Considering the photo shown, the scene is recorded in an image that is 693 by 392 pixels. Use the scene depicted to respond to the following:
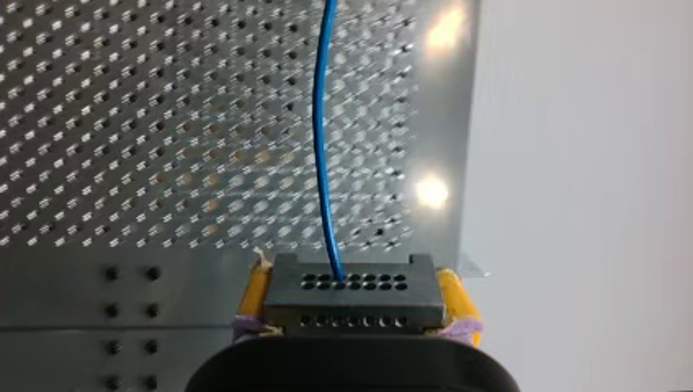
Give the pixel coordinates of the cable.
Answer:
(319, 123)

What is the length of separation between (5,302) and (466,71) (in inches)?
16.10

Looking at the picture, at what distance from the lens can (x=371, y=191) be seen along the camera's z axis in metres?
0.409

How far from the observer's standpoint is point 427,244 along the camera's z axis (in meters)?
0.421

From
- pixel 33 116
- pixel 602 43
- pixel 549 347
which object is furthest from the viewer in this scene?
pixel 549 347

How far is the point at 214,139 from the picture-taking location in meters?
0.387

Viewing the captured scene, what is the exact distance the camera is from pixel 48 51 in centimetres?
36.4

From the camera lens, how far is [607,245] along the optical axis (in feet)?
1.499

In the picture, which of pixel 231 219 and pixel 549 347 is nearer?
pixel 231 219

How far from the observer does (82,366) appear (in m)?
0.394

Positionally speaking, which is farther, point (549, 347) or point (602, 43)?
point (549, 347)

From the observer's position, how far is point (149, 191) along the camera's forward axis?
1.264 feet

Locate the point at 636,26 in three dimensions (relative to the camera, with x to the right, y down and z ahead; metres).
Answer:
(0.252, -0.160, 0.432)

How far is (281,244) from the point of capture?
40.4 centimetres

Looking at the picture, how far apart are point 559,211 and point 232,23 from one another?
1.053 feet

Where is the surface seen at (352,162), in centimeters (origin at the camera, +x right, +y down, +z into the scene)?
(0.3, -3.9, 40.4)

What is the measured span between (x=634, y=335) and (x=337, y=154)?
1.104 ft

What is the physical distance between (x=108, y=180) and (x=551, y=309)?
0.398 m
